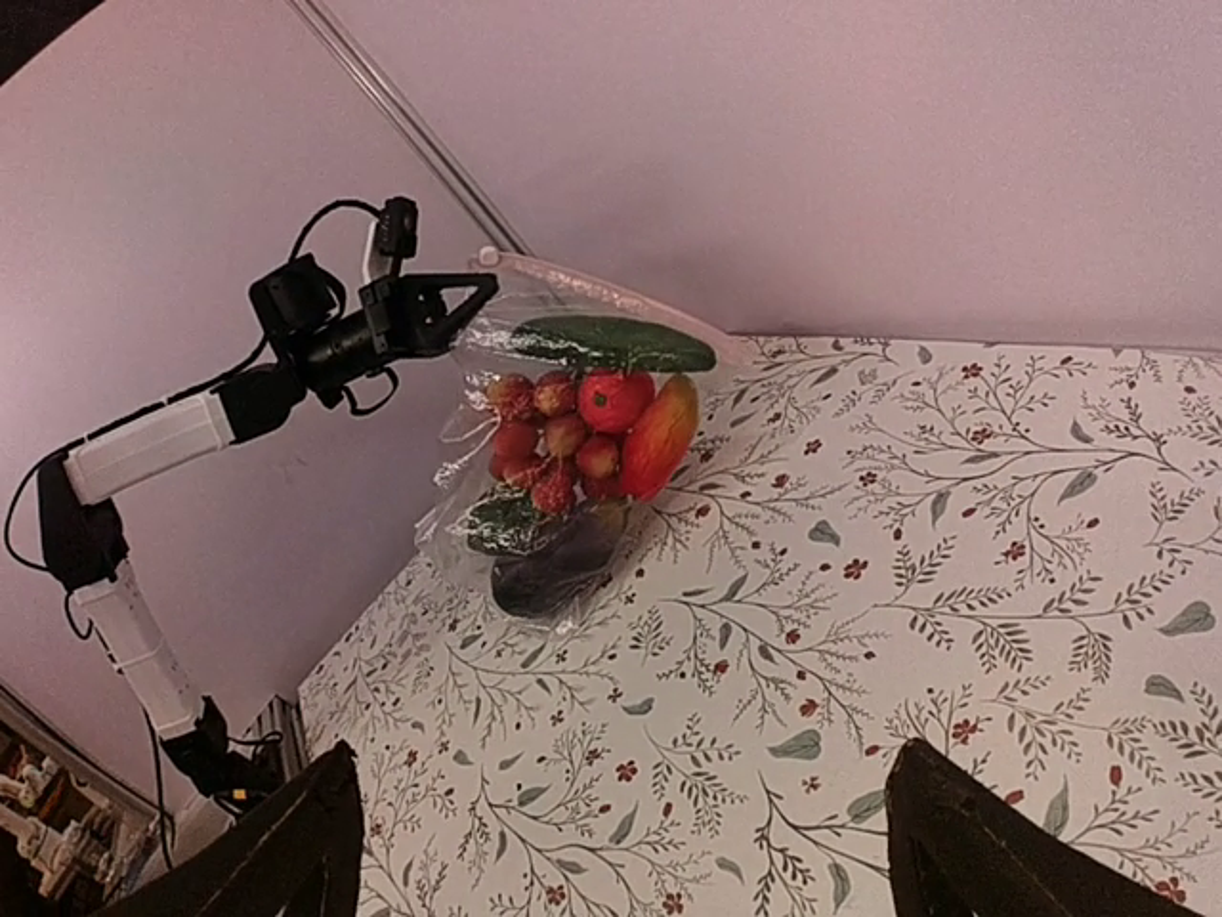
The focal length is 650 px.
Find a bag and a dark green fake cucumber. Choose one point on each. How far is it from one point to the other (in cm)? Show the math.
Bag: pixel (575, 425), depth ~ 53.0 cm
Dark green fake cucumber: pixel (583, 342), depth ~ 49.7 cm
Offset across the image ~ 6.2 cm
Depth offset = 53.0 - 49.7 = 3.3 cm
Distance = sqrt(offset across the image**2 + depth offset**2) = sqrt(6.2**2 + 3.3**2) = 7.0 cm
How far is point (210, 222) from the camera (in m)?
0.719
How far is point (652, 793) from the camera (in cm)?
37.0
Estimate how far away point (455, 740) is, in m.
0.523
